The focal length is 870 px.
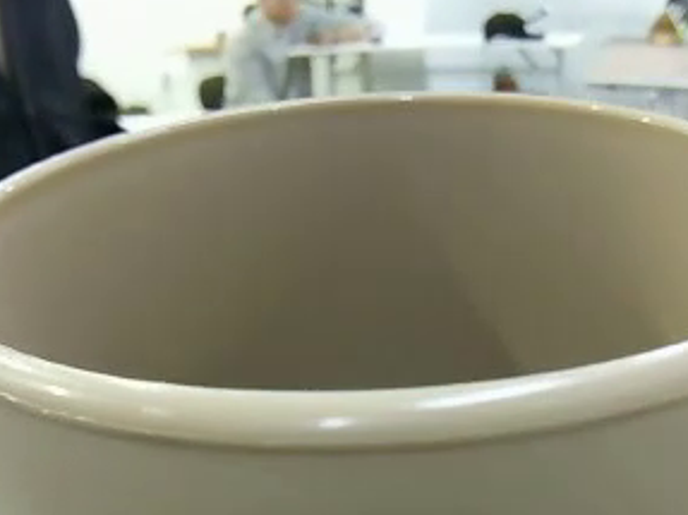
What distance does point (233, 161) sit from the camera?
11.6 centimetres

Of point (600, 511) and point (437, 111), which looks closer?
point (600, 511)

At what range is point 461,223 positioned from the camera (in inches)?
4.85

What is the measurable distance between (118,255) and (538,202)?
56mm

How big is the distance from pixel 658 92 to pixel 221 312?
2.110 m

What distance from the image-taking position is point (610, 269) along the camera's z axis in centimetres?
11.3

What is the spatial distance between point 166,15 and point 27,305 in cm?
505.9

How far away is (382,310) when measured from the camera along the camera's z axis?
0.418ft

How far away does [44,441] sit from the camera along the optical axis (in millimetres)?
55

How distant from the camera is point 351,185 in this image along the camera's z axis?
0.122m

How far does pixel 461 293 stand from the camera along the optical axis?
12.6 cm

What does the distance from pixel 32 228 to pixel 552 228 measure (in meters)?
0.067

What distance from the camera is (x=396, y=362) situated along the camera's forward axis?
13.0cm

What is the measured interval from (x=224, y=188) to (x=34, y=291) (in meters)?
0.032

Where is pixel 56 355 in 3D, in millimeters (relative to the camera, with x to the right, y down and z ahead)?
(-33, 11, 96)

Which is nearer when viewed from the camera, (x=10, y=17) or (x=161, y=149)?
(x=161, y=149)

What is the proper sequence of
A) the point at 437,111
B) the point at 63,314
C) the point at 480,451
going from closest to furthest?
the point at 480,451, the point at 63,314, the point at 437,111

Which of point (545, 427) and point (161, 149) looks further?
point (161, 149)

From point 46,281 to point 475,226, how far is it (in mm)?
59

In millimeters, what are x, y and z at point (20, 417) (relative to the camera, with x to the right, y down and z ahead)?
(-22, 10, 55)

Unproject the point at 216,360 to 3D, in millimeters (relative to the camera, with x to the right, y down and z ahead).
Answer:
(-17, 14, 119)

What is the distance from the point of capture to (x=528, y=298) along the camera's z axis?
122 mm

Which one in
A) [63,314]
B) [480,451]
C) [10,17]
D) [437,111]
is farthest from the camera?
[10,17]
